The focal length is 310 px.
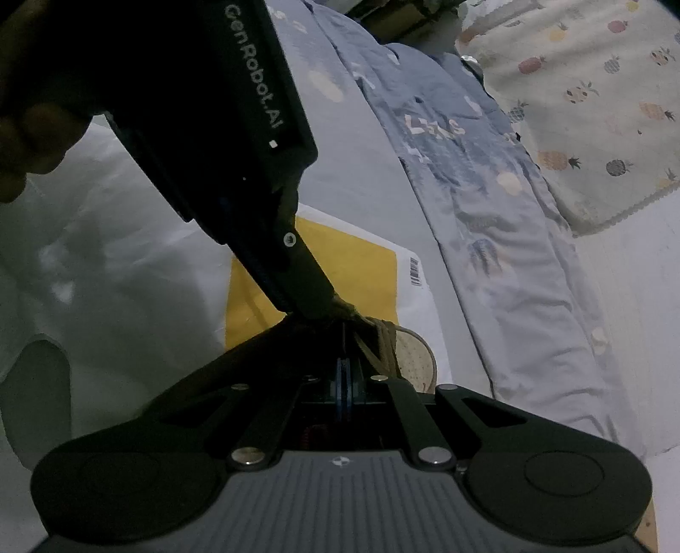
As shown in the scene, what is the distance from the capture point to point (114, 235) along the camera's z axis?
0.144m

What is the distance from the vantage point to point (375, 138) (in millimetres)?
508

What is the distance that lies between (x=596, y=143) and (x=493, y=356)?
1045mm

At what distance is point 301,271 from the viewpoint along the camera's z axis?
126 mm

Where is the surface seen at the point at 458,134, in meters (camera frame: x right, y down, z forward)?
(0.340, -0.441, 0.796)

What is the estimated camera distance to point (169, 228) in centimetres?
17.3

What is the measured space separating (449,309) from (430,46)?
141.1cm

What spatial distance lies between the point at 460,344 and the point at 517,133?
1062 millimetres

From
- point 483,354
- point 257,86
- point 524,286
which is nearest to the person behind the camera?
point 257,86

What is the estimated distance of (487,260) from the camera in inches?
25.87

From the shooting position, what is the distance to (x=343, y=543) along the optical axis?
0.035 metres

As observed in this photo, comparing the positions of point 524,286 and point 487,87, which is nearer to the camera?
point 524,286

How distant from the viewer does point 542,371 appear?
0.613 meters

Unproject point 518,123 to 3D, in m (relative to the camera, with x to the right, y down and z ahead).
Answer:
(0.739, -0.683, 1.043)

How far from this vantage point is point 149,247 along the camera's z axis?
160mm

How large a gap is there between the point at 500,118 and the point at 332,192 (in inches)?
43.20

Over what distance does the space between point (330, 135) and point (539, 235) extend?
622mm

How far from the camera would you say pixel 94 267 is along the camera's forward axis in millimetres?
131

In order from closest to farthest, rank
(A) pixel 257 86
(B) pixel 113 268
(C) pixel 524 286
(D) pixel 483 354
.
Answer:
1. (A) pixel 257 86
2. (B) pixel 113 268
3. (D) pixel 483 354
4. (C) pixel 524 286

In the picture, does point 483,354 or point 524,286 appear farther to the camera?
point 524,286

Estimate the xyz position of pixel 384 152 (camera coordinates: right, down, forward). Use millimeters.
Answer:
(75, -230, 506)

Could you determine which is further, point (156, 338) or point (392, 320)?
point (392, 320)

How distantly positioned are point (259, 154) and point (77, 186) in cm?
13.9
